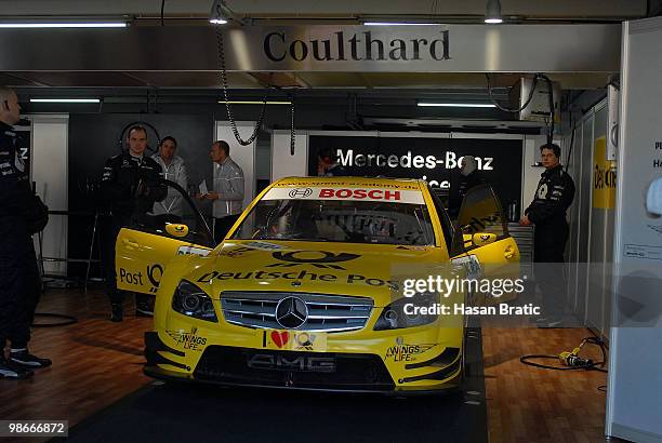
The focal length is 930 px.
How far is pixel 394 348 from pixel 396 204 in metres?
1.76

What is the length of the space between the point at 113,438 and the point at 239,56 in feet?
12.0

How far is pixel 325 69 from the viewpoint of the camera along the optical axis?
7113 millimetres

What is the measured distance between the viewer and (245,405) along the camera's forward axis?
5.15 metres

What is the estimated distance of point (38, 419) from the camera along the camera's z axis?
4.90 metres

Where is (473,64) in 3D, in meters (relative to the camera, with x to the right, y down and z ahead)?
(1.06, -1.18, 6.93)

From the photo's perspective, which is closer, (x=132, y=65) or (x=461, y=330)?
(x=461, y=330)

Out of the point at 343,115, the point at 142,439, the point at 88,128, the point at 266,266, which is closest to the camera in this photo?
the point at 142,439

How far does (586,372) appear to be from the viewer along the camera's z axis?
6918 mm

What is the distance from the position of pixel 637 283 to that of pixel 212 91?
1716cm

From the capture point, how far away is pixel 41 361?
642 cm

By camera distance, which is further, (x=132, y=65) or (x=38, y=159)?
(x=38, y=159)

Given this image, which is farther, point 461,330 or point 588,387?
point 588,387

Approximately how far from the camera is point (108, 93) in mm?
22375

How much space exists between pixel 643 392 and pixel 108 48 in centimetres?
485

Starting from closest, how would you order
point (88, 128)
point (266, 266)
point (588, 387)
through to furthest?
point (266, 266) → point (588, 387) → point (88, 128)

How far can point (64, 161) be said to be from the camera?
12.3 metres

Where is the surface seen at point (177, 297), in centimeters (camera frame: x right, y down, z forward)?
(-85, 43, 517)

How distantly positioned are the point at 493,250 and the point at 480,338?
76.2 inches

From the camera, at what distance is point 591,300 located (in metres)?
9.13

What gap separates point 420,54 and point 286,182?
4.61 ft

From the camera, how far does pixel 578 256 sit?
35.2ft

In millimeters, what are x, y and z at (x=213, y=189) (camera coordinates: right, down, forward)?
(-1403, -381, 11078)
